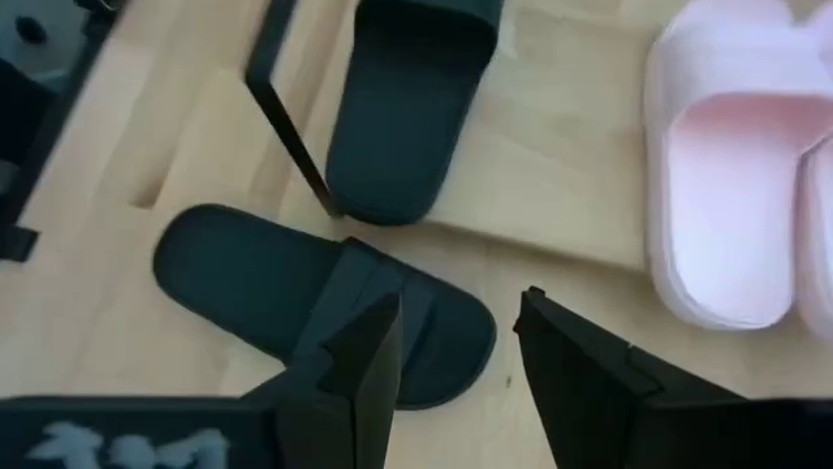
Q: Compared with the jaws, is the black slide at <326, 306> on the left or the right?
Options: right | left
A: left
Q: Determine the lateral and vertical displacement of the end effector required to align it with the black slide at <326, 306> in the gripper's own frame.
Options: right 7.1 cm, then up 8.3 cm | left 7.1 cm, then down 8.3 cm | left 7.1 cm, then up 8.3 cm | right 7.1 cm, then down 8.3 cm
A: left 7.1 cm, then down 8.3 cm
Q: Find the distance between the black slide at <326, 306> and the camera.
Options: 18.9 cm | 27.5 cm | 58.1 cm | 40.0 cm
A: 27.5 cm
